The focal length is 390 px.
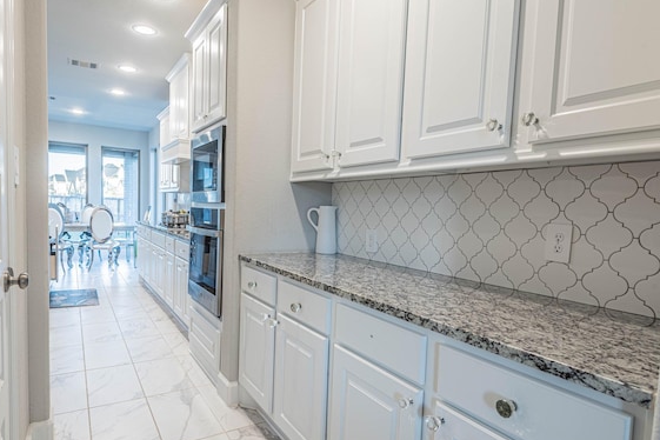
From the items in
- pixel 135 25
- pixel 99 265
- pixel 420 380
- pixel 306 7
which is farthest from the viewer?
pixel 99 265

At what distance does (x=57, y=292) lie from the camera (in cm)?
450

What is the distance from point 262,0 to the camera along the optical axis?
7.05 ft

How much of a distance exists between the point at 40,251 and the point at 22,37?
90 cm

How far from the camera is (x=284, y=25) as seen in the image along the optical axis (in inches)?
87.5

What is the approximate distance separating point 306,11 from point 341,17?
0.37 meters

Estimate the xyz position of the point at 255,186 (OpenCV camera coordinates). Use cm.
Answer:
(-42, -19, 219)

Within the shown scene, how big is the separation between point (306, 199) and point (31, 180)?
136cm

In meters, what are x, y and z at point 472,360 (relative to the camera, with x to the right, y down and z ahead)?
(0.34, 0.33, 0.92)

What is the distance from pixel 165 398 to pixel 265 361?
84 centimetres

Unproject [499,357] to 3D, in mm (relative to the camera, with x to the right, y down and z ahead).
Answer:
(375, 304, 859)

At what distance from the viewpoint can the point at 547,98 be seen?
1079 mm

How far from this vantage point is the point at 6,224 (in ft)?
3.69

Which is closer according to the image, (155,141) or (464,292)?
(464,292)

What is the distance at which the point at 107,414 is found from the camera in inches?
80.8

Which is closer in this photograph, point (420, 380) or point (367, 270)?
point (420, 380)

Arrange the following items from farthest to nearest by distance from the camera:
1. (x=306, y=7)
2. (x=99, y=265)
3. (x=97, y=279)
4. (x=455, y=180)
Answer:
(x=99, y=265)
(x=97, y=279)
(x=306, y=7)
(x=455, y=180)

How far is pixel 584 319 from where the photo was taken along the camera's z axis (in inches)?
41.9

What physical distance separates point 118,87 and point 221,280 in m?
3.95

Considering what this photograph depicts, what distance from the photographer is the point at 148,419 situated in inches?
79.8

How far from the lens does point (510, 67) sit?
1.16 meters

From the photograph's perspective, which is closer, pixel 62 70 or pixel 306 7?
pixel 306 7

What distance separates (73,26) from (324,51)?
257cm
